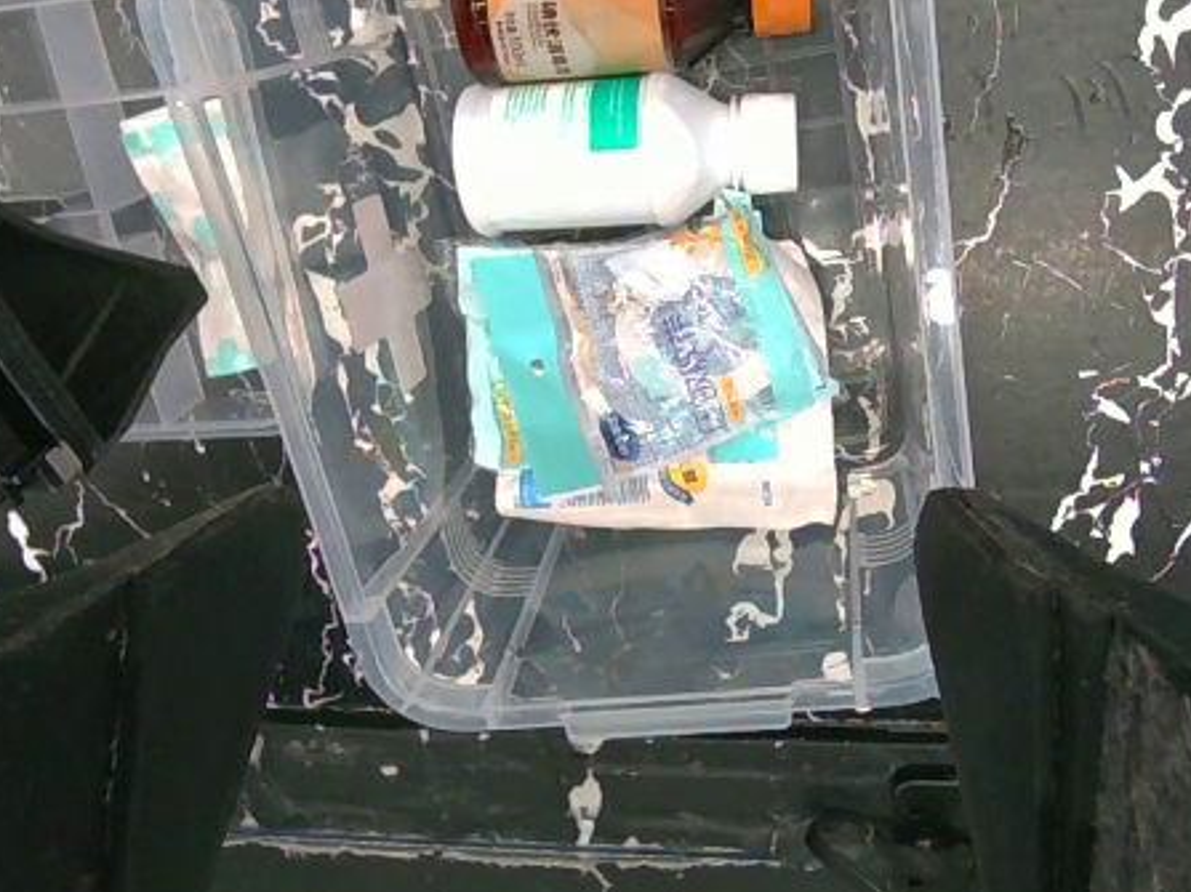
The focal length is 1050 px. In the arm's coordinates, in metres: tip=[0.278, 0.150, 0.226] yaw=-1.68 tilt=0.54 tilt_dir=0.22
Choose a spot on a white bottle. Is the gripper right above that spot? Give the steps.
White bottle: at (619, 150)
Spot straight below the gripper: (729, 238)
Offset right in the picture ≈ -0.032 m
Offset up in the picture ≈ 0.024 m
Picture right, in the arm's axes = (cos(yaw), sin(yaw)) = (cos(-1.68), sin(-1.68)) = (-0.109, -0.994)
Picture up, in the arm's axes = (-sin(yaw), cos(yaw)) = (0.994, -0.109)
Move = offset right × picture right + offset up × picture up = -0.032 × (-0.109, -0.994) + 0.024 × (0.994, -0.109) = (0.027, 0.029) m
Goal = tip + move = (0.278, 0.150) + (0.027, 0.029) = (0.305, 0.179) m
Distance to move = √(0.027² + 0.029²) = 0.040 m
Lined up (within 0.02 m)? 0.040 ≥ 0.02, so no
